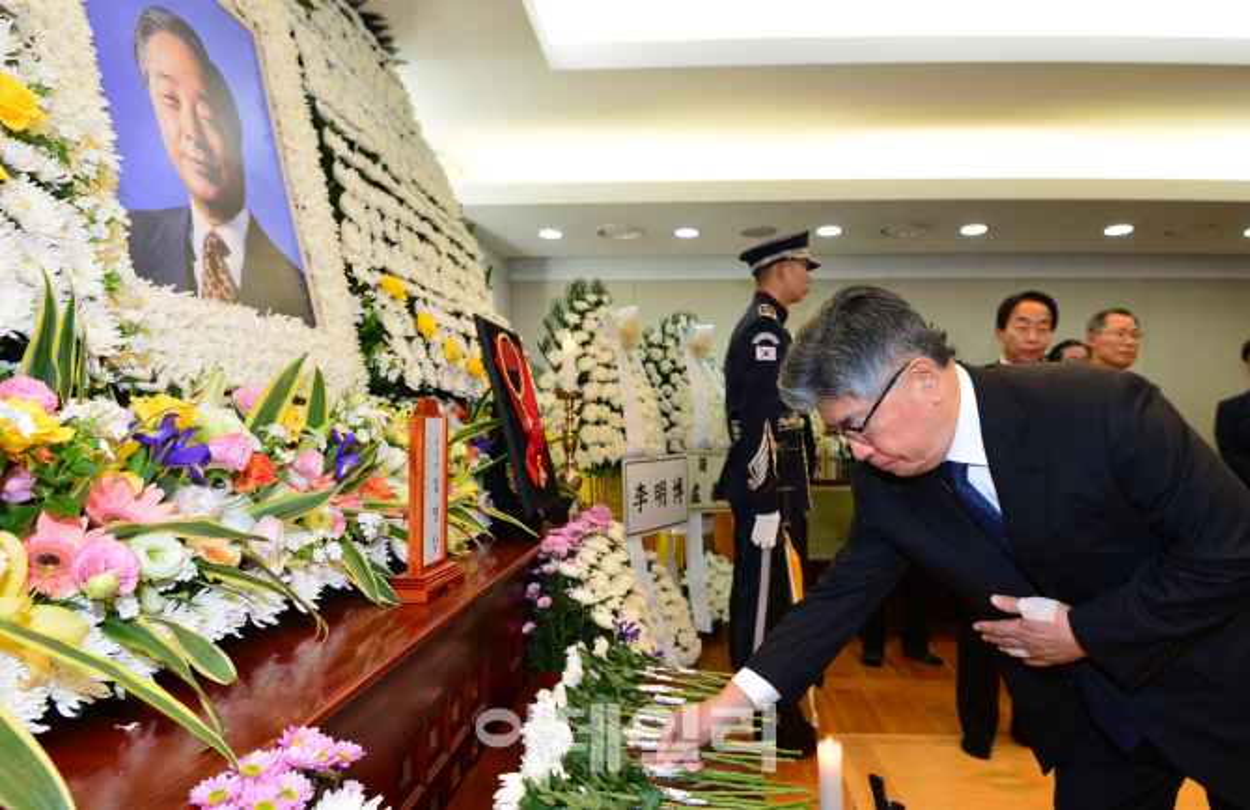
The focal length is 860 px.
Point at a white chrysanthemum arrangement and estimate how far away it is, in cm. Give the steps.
Location: (597, 377)
Opposite edges: (573, 282), (618, 463)
Apparent size = √((618 − 573)² + (463 − 282)²) = 187 px
Real size ≈ 66.6 cm
Depth = focal length × real size ÷ apparent size = 860 × 66.6 ÷ 187 = 306.3 cm
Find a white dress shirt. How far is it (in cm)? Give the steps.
Location: (976, 476)
Opposite edges: (752, 700), (980, 413)
Apparent size = √((980 − 752)² + (700 − 413)²) = 367 px
Real size ≈ 59.0 cm
Depth = focal length × real size ÷ apparent size = 860 × 59.0 ÷ 367 = 138.3 cm
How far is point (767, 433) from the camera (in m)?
2.62
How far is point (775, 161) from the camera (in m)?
4.31
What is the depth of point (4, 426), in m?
0.81
